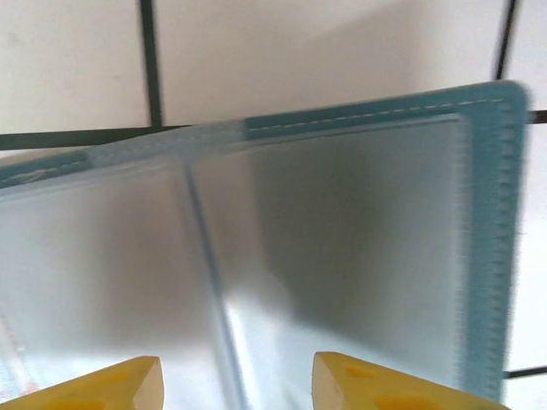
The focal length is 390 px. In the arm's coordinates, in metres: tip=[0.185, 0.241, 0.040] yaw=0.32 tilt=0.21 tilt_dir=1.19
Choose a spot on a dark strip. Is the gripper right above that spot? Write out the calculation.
Dark strip: at (503, 52)
Going straight down, the gripper lands at: (224, 319)
Gap right in the image ≈ 0.084 m
Gap up in the image ≈ 0.074 m
Image right, in the arm's axes = (cos(yaw), sin(yaw)) = (cos(0.32), sin(0.32)) = (0.949, 0.315)
Image up, in the arm's axes = (-sin(yaw), cos(yaw)) = (-0.315, 0.949)
Move = gap right × image right + gap up × image up = 0.084 × (0.949, 0.315) + 0.074 × (-0.315, 0.949) = (0.056, 0.097) m
New position = tip + move = (0.185, 0.241) + (0.056, 0.097) = (0.241, 0.338) m
Length of the move = √(0.056² + 0.097²) = 0.112 m
Lined up (within 0.02 m)? 0.112 ≥ 0.02, so no
